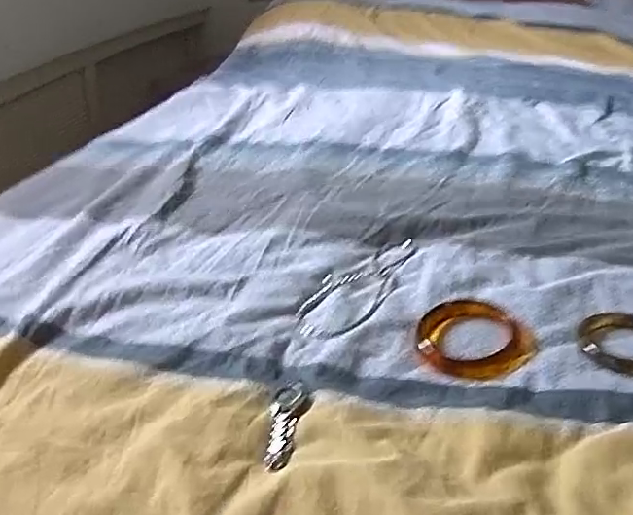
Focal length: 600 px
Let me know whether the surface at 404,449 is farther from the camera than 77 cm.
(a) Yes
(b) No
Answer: (b)
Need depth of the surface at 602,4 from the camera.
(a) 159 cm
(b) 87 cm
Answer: (a)
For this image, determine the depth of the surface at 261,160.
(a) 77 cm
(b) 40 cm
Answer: (a)
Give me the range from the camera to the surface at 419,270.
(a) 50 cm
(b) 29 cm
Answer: (a)
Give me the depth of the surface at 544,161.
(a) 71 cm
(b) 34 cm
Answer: (a)
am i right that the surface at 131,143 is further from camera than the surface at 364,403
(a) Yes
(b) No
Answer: (a)
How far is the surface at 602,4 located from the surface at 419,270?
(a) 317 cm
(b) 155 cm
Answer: (b)
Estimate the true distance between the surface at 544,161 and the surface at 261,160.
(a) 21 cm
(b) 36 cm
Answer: (b)
